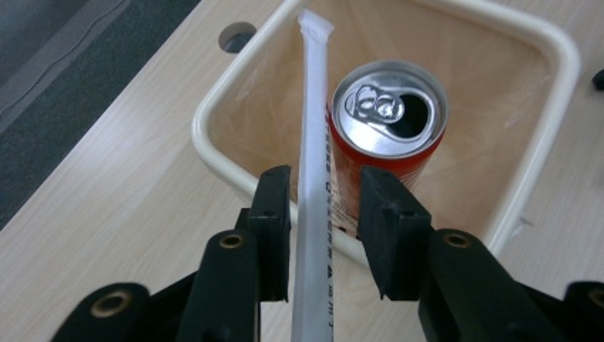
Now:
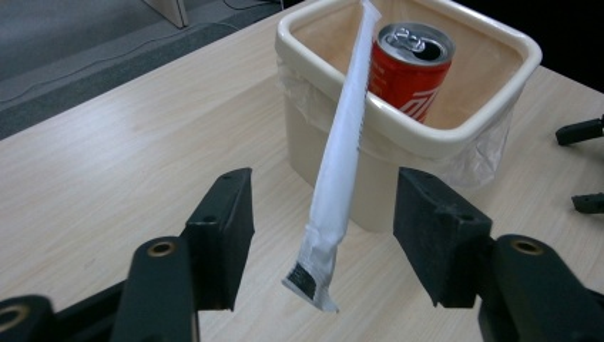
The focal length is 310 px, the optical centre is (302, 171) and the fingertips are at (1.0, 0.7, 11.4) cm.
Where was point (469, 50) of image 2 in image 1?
[466, 46]
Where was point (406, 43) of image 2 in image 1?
[375, 112]
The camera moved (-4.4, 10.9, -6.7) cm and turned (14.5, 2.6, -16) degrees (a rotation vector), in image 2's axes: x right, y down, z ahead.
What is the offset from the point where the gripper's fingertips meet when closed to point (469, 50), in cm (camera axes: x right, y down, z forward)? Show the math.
In image 1: (466, 46)
Lens distortion: small
Corrected for the turn = (466, 46) rotated by (-14.5, -2.6, 16) degrees = (457, 175)
Parallax in y = 175 - 50 = 125 px
Pixels from centre = 175 - 171 = 4 px
Depth = (focal length × move down - pixels from centre × move ahead) / parallax = (310 × 10.9 - 4 × (-6.7)) / 125 = (3379 - (-26.8)) / 125 = 3405.8 / 125 = 27.2 cm
Right of the camera ≈ 14.8 cm
Down from the camera ≈ -10.7 cm
From the fingertips = (right, down, depth) - fingertips = (14.8, -10.7, 27.2) - (1.0, 0.7, 11.4) = (13.8, -11.4, 15.8) cm
Between the fingers? no
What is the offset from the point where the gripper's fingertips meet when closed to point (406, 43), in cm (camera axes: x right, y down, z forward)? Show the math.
In image 1: (375, 112)
Lens distortion: small
Corrected for the turn = (375, 112) rotated by (-14.5, -2.6, 16) degrees = (362, 210)
Parallax in y = 210 - 43 = 167 px
Pixels from centre = 210 - 171 = 39 px
Depth = (focal length × move down - pixels from centre × move ahead) / parallax = (310 × 10.9 - 39 × (-6.7)) / 167 = (3379 - (-261.3)) / 167 = 3640.3 / 167 = 21.8 cm
Right of the camera = (x - centre x) × depth / focal length = (406 - 302) × 21.8 / 310 = 7.3 cm
Down from the camera = (y - centre y) × depth / focal length = (43 - 171) × 21.8 / 310 = -9.0 cm
From the fingertips = (right, down, depth) - fingertips = (7.3, -9.0, 21.8) - (1.0, 0.7, 11.4) = (6.3, -9.7, 10.4) cm
Between the fingers? no
